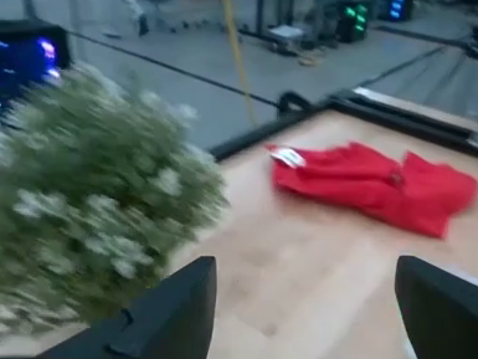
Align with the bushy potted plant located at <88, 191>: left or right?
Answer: Left, I think.
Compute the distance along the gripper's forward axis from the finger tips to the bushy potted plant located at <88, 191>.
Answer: Looks like 12.7 cm.
